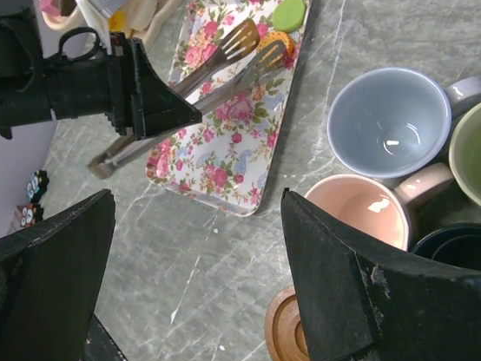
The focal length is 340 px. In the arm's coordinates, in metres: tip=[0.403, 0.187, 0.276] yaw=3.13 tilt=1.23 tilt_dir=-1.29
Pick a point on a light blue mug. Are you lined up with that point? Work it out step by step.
Light blue mug: at (389, 122)
Spot straight below the gripper: (365, 224)
Offset right in the image ≈ 0.040 m
Offset up in the image ≈ 0.088 m
Image right, in the arm's axes = (cos(yaw), sin(yaw)) = (cos(3.13), sin(3.13)) = (-1.000, 0.012)
Image up, in the arm's axes = (-sin(yaw), cos(yaw)) = (-0.012, -1.000)
Move = offset right * image right + offset up * image up = 0.040 * (-1.000, 0.012) + 0.088 * (-0.012, -1.000) = (-0.041, -0.088) m
Goal = tip + move = (0.403, 0.187) + (-0.041, -0.088) = (0.362, 0.099) m
Length of the move = sqrt((-0.041)^2 + (-0.088)^2) = 0.097 m
Lined up (within 0.02 m)? 0.097 >= 0.02, so no
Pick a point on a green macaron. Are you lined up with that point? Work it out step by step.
Green macaron: at (288, 14)
Spot straight below the gripper: (365, 224)
Offset right in the image ≈ -0.059 m
Offset up in the image ≈ 0.260 m
Image right, in the arm's axes = (cos(yaw), sin(yaw)) = (cos(3.13), sin(3.13)) = (-1.000, 0.012)
Image up, in the arm's axes = (-sin(yaw), cos(yaw)) = (-0.012, -1.000)
Move = offset right * image right + offset up * image up = -0.059 * (-1.000, 0.012) + 0.260 * (-0.012, -1.000) = (0.056, -0.261) m
Goal = tip + move = (0.403, 0.187) + (0.056, -0.261) = (0.459, -0.074) m
Length of the move = sqrt(0.056^2 + (-0.261)^2) = 0.267 m
Lined up (within 0.02 m)? 0.267 >= 0.02, so no
